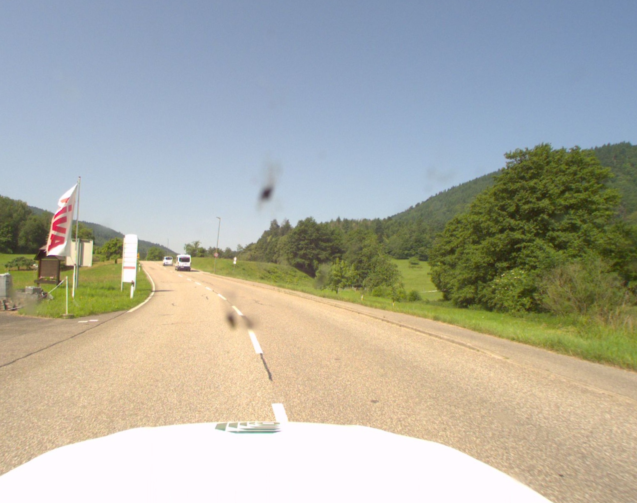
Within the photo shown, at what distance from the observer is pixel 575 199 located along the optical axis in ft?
158

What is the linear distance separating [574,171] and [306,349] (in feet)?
166

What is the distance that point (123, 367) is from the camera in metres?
5.86

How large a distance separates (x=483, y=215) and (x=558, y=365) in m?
52.9

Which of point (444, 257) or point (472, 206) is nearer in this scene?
point (472, 206)

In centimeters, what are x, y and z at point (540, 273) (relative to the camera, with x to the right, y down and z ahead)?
(2226, 236, 4677)

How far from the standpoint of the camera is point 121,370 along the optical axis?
558 cm

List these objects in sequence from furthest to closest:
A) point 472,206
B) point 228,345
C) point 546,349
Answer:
point 472,206 > point 546,349 > point 228,345

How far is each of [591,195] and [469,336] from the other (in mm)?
46226

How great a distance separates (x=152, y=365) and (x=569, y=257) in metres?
45.3

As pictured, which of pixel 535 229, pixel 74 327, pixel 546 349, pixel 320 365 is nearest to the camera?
pixel 320 365

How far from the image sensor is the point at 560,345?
833 cm

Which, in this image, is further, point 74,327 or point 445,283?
point 445,283

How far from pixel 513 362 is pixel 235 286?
23.1 meters

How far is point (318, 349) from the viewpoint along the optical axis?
25.1ft

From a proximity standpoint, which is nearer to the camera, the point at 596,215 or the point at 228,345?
the point at 228,345

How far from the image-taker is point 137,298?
17.4m

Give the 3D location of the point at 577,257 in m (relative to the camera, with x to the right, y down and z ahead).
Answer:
(25.43, 0.81, 46.67)

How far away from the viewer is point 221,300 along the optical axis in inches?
717

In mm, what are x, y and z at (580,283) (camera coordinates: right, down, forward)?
(22418, 2984, 40594)

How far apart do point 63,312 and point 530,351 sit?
12.7 meters

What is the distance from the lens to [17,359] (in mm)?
6076

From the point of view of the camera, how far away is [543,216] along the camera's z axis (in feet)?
161
